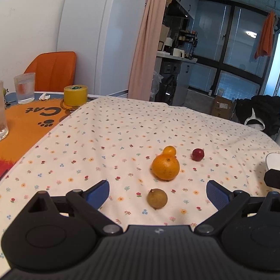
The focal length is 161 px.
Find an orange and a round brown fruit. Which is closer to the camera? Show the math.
Orange: pixel (165, 167), depth ≈ 23.5 cm
Round brown fruit: pixel (157, 198), depth ≈ 19.8 cm
Comparison: 19.8 < 23.5
Closer to the camera: round brown fruit
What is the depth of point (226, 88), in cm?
254.8
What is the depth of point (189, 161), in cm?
30.6
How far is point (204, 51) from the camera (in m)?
2.441
